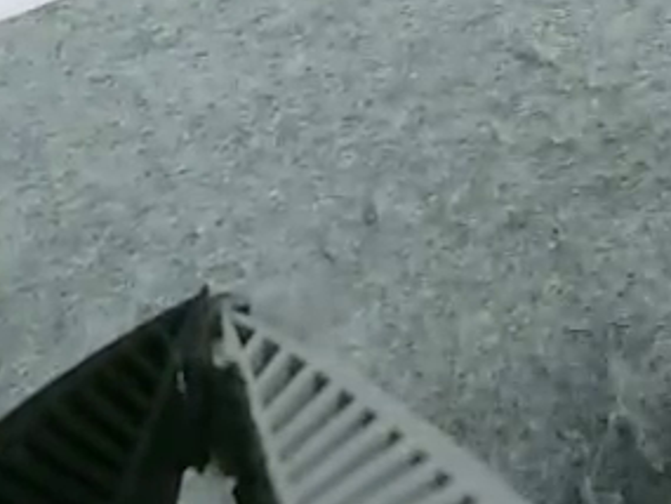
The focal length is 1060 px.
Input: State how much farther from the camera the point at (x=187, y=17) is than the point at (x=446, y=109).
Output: 0.078 meters
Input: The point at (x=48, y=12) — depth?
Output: 0.426 meters
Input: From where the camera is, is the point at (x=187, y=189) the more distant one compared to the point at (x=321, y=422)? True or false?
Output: True
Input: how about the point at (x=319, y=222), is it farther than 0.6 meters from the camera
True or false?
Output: False
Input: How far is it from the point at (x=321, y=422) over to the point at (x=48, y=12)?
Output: 0.359 meters
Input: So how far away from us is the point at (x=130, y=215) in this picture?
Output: 0.318 meters
